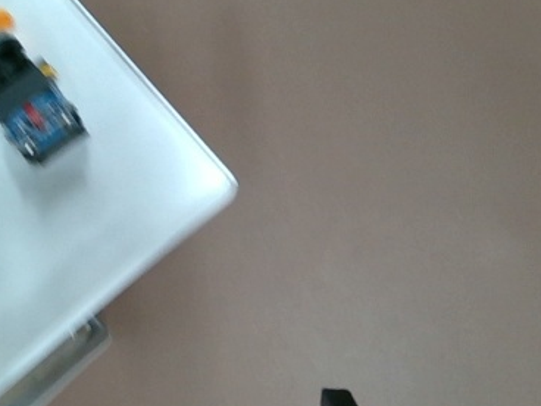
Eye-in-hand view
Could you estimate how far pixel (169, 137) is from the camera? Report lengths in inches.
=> 12.0 inches
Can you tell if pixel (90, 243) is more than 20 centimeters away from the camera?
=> Yes
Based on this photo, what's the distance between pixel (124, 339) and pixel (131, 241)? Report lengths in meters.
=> 0.229 meters
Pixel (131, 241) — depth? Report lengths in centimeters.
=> 30.4 centimeters
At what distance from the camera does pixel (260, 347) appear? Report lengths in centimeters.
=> 50.9 centimeters
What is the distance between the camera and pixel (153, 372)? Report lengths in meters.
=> 0.502 meters
